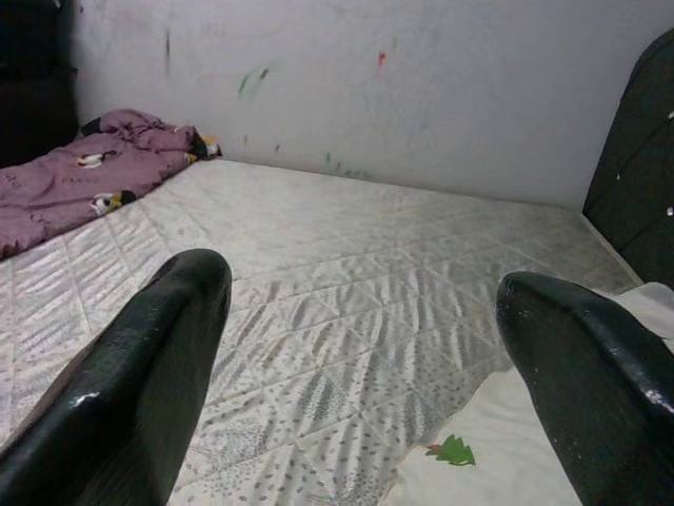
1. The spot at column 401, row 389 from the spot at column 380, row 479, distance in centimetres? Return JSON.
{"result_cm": 15.2}
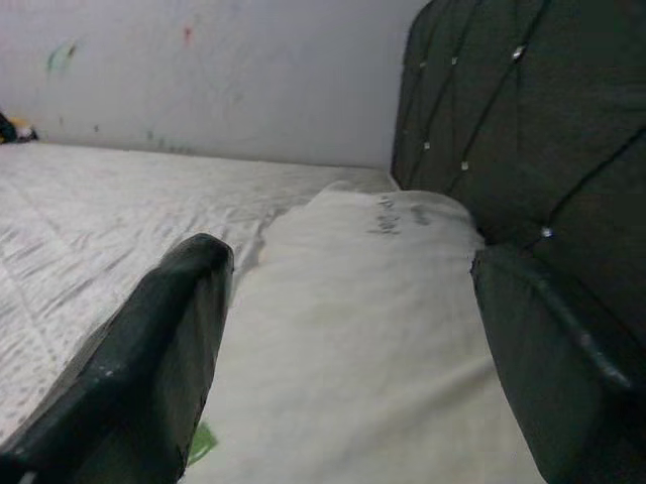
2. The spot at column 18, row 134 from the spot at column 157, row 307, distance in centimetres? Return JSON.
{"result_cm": 173.3}
